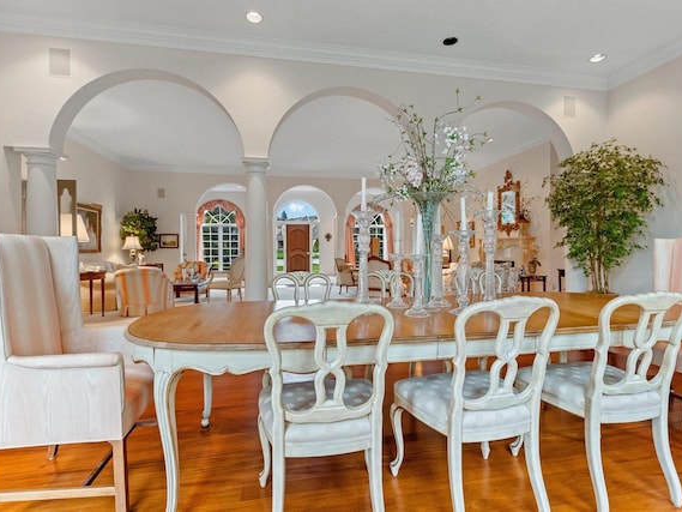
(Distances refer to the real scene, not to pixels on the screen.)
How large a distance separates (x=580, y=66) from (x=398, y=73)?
1.91 m

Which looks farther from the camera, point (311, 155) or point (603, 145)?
point (311, 155)

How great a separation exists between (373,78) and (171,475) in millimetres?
3563

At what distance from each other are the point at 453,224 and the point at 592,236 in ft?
18.9

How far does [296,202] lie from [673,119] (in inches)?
403

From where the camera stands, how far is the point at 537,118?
14.1 ft

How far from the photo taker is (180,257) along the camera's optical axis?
8.91 m

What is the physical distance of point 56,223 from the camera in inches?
136

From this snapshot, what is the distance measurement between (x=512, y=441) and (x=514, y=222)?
19.5 feet

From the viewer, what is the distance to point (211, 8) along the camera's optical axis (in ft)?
9.96

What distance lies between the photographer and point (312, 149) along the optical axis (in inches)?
290

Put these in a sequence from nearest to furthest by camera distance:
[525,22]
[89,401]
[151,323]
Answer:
1. [89,401]
2. [151,323]
3. [525,22]

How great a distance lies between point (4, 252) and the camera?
1646mm

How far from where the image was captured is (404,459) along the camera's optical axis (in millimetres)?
1993

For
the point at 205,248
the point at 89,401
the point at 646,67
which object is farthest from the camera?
the point at 205,248

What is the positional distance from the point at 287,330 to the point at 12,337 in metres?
1.11

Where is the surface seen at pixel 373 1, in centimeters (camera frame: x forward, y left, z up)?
(294, -25, 194)

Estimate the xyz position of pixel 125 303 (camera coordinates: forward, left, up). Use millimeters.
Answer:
(4312, 2369, -526)

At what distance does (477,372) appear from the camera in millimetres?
1972

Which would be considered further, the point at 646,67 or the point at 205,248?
the point at 205,248

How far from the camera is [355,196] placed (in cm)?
956

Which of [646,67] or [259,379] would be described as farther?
[646,67]

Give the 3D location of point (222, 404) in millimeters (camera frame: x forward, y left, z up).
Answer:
(2706, 822, -1031)
